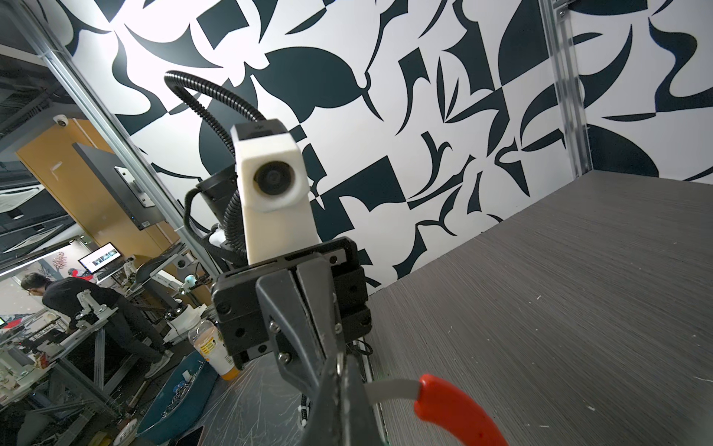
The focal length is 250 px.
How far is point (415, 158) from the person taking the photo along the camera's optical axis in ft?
2.222

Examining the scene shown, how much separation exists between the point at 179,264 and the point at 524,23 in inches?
46.60

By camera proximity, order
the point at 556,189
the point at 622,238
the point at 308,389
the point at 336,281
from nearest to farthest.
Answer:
the point at 308,389
the point at 336,281
the point at 622,238
the point at 556,189

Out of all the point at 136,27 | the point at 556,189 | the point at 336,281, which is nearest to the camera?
the point at 336,281

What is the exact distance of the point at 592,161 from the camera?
67.7cm

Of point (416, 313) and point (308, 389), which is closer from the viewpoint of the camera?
point (308, 389)

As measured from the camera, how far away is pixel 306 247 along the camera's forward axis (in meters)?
0.182

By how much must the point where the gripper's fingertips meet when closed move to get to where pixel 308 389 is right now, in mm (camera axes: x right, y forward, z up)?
(-16, 36, -29)

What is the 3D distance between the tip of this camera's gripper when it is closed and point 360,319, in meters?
0.091

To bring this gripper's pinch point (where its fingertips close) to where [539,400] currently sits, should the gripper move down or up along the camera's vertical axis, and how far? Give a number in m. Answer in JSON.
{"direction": "down", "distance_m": 0.167}

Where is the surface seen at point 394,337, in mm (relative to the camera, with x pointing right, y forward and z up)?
(117, 539, -225)

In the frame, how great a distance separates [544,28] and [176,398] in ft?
4.372

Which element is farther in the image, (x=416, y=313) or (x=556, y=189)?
(x=556, y=189)

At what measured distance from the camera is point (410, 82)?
0.618 metres

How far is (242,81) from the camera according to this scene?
0.583 meters

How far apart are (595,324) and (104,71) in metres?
1.036

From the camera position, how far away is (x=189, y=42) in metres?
0.553

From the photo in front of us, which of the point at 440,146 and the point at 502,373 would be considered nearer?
the point at 502,373

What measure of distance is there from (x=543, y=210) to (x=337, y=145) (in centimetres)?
54.4

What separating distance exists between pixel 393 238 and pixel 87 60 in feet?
2.722

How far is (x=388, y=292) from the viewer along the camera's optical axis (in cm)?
67.3

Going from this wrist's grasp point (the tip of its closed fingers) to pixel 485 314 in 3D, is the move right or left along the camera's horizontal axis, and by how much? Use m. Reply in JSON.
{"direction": "right", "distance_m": 0.278}

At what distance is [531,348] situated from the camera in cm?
38.7

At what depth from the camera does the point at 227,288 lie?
14.8 centimetres

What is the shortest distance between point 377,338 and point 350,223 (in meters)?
0.292

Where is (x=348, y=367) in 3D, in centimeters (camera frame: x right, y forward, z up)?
(0.3, 8.4, -4.4)

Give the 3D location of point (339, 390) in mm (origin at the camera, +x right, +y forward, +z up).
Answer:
(0, 75, -46)
